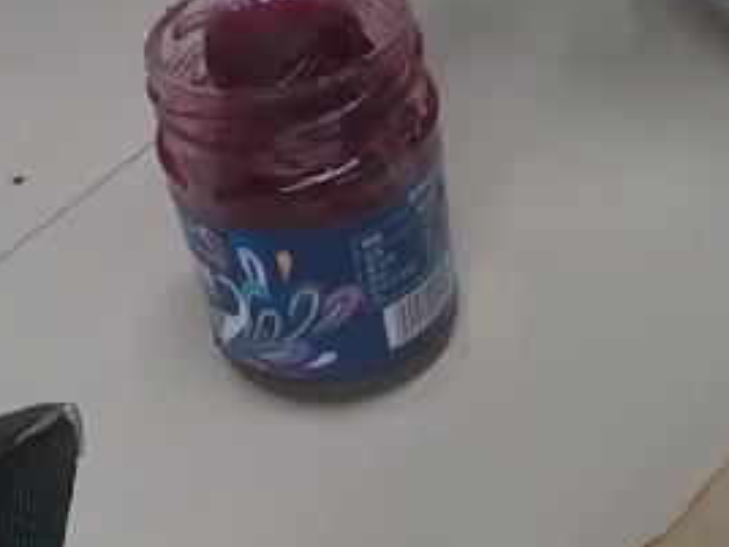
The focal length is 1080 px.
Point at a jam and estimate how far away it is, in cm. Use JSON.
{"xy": [297, 107], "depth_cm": 18.9}
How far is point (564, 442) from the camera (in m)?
0.222
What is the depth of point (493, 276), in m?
0.260
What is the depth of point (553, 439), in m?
0.223
